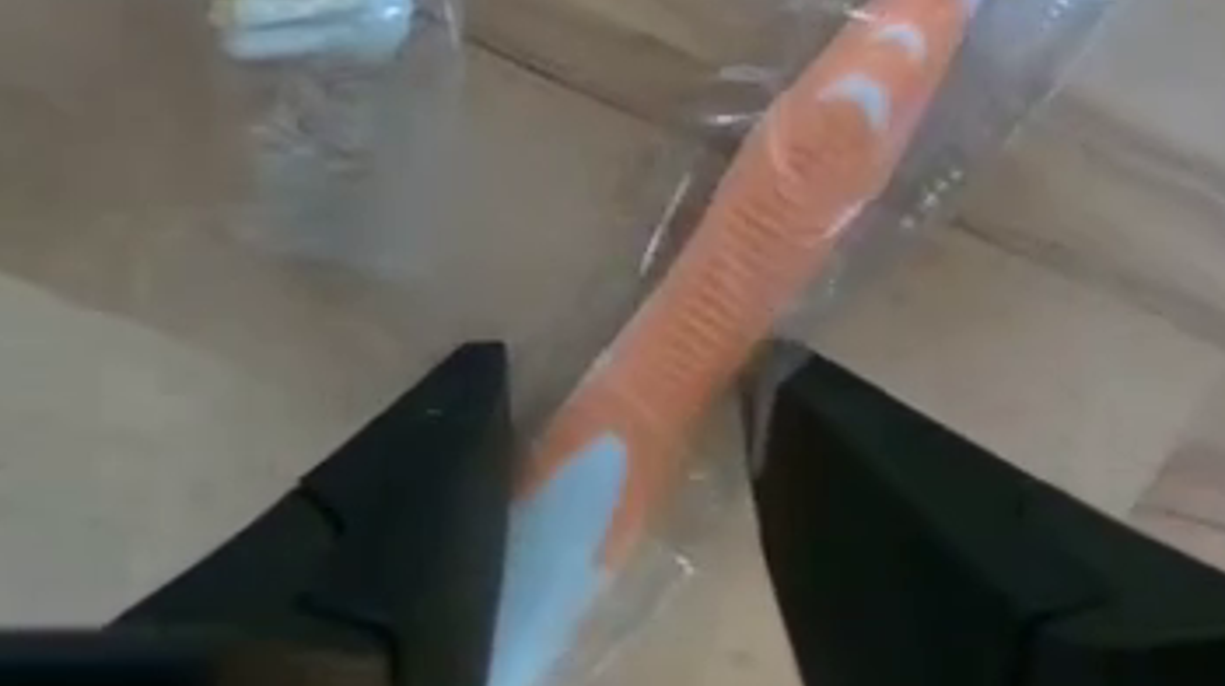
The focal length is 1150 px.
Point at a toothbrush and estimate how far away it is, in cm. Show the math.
Location: (817, 159)
Endpoints: (784, 92), (894, 167)
Apparent span = √((894 − 784)² + (167 − 92)²) = 133 px
Physical span ≈ 1.2 cm
Distance from the camera = focal length × physical span / apparent span = 1150 × 1.2 / 133 = 10.4 cm
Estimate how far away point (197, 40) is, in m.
0.095
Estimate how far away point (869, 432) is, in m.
0.084
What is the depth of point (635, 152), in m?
0.102
